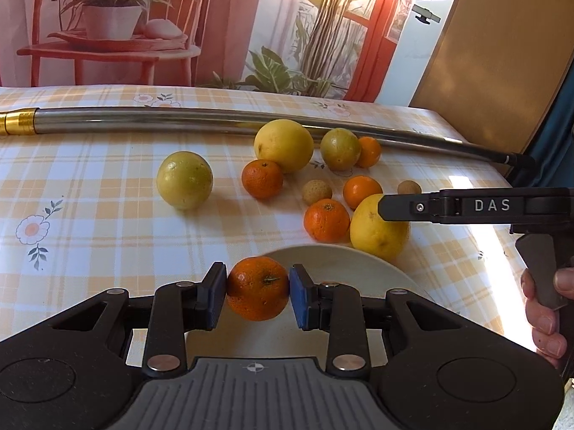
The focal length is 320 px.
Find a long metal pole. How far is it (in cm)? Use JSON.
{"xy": [199, 120], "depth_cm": 33.4}
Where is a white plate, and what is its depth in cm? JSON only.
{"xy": [350, 262], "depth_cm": 22.6}
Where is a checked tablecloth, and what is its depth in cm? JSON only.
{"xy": [73, 206], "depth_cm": 23.5}
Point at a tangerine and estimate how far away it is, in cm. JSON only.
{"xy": [257, 289], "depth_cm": 13.5}
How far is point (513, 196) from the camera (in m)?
0.122
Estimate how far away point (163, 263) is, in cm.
21.9
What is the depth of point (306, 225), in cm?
26.2
